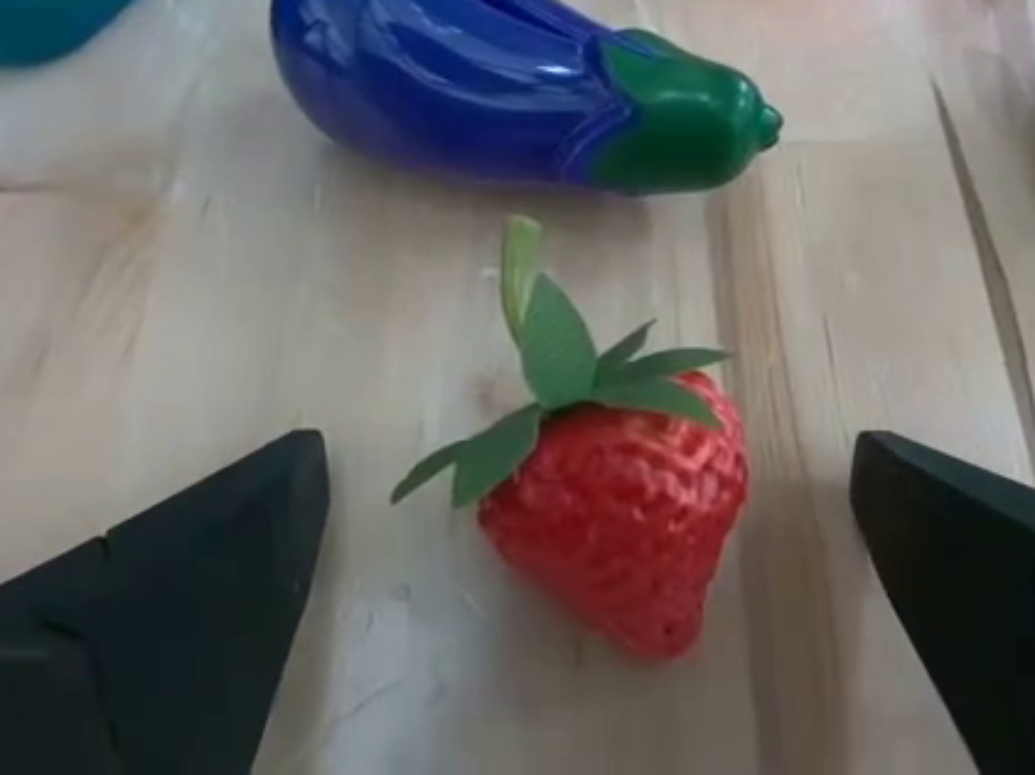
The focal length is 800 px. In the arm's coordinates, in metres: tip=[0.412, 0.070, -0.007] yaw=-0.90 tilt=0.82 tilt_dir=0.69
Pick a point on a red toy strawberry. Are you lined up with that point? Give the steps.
Red toy strawberry: at (615, 493)
Going straight down, the gripper lands at: (614, 465)
Offset right in the picture ≈ -0.002 m
Offset up in the picture ≈ -0.010 m
Picture right, in the arm's axes = (cos(yaw), sin(yaw)) = (cos(-0.90), sin(-0.90)) = (0.622, -0.783)
Picture up, in the arm's axes = (-sin(yaw), cos(yaw)) = (0.783, 0.622)
Move = offset right · picture right + offset up · picture up = -0.002 · (0.622, -0.783) + (-0.010) · (0.783, 0.622) = (-0.009, -0.005) m
Goal = tip + move = (0.412, 0.070) + (-0.009, -0.005) = (0.403, 0.065) m
Length of the move = √((-0.009)² + (-0.005)²) = 0.010 m
Lined up (within 0.02 m)? 0.010 < 0.02, so yes
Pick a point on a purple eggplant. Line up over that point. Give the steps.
Purple eggplant: at (492, 75)
Going straight down, the gripper lands at: (614, 465)
Offset right in the picture ≈ -0.016 m
Offset up in the picture ≈ 0.047 m
Picture right, in the arm's axes = (cos(yaw), sin(yaw)) = (cos(-0.90), sin(-0.90)) = (0.622, -0.783)
Picture up, in the arm's axes = (-sin(yaw), cos(yaw)) = (0.783, 0.622)
Move = offset right · picture right + offset up · picture up = -0.016 · (0.622, -0.783) + 0.047 · (0.783, 0.622) = (0.027, 0.042) m
Goal = tip + move = (0.412, 0.070) + (0.027, 0.042) = (0.439, 0.112) m
Length of the move = √(0.027² + 0.042²) = 0.050 m
Lined up to begin with (within 0.02 m)? 0.050 ≥ 0.02, so no
